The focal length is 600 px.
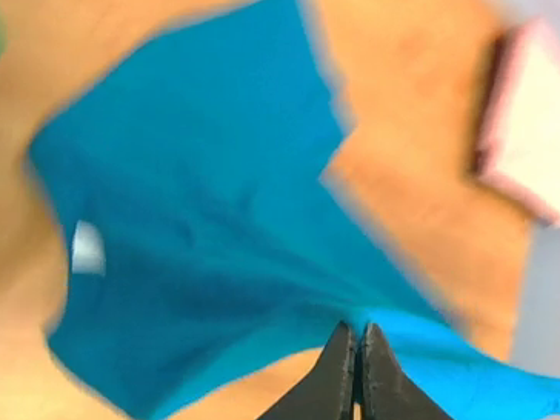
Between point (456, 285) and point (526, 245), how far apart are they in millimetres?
199

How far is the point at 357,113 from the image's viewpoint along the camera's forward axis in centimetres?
66.7

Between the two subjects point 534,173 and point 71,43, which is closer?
point 71,43

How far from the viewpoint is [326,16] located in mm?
636

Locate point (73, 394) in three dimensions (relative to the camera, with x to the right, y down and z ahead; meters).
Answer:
(-0.158, 0.142, 0.475)

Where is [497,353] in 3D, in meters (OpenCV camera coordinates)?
(0.328, 0.216, 0.863)

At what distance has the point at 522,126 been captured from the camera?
802 mm

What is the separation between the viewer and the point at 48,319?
1.521 feet

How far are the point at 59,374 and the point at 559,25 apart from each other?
2.873 ft

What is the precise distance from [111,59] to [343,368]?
435 mm

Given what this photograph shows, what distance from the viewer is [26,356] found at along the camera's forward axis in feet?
1.49

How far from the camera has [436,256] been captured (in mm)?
761

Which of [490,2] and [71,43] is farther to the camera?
[490,2]

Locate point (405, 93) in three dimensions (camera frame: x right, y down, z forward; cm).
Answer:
(15.1, -14.0, 71.7)

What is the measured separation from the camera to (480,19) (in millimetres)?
818

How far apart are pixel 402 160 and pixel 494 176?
0.553 feet

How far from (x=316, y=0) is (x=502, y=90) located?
0.33 metres

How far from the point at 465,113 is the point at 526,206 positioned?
21.7 centimetres

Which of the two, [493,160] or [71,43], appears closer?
[71,43]

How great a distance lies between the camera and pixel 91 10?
0.48 metres

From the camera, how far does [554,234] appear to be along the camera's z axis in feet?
3.14
